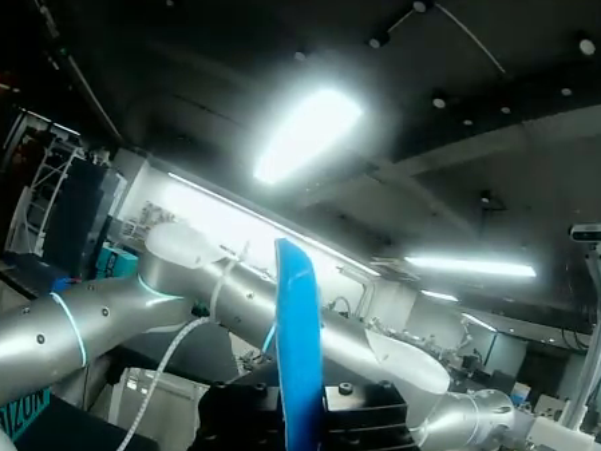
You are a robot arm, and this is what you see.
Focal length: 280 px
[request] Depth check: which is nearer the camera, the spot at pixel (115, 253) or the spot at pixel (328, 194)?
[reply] the spot at pixel (115, 253)
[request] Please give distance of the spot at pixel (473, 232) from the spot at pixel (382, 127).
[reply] around 1.77 metres
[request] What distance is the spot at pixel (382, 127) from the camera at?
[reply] around 2.49 metres
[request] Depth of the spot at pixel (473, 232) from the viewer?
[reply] around 3.05 metres
